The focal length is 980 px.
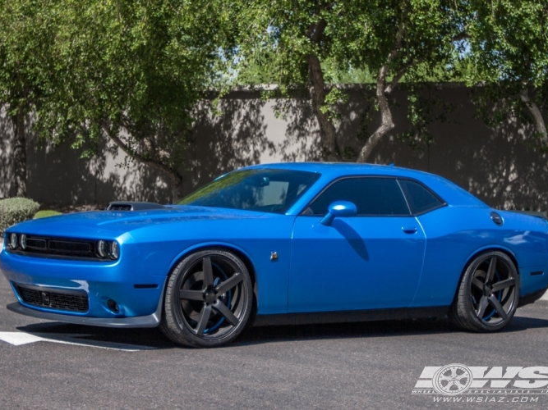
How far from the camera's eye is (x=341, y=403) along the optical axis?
18.1 feet

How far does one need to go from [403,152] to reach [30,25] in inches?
277

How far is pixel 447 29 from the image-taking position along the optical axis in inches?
573

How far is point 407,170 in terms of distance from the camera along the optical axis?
8.70 metres

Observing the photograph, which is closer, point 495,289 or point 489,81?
point 495,289

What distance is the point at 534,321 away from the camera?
9669 mm

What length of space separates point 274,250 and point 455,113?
36.2 ft

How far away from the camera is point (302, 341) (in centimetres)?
774

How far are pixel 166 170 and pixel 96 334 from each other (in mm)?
12615

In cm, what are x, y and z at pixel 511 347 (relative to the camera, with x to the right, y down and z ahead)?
(189, 113, 780)

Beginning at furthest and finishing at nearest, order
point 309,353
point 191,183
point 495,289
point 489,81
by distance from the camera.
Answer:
1. point 191,183
2. point 489,81
3. point 495,289
4. point 309,353

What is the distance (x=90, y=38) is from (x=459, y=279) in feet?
30.9

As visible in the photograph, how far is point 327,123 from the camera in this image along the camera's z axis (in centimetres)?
1706

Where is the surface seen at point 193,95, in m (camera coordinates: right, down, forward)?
(-1.50, -2.04, 18.30)

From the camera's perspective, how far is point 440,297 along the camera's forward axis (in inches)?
326

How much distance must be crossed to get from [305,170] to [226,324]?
164cm

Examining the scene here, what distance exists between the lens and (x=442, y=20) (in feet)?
45.8

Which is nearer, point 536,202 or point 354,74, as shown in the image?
point 536,202

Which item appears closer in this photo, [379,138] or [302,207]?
[302,207]

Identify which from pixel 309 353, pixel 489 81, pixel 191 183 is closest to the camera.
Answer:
pixel 309 353

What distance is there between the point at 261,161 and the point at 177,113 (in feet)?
8.50

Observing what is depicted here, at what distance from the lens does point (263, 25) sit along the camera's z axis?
13844mm

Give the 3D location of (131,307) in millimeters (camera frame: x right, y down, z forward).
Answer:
(-991, 719, 6857)
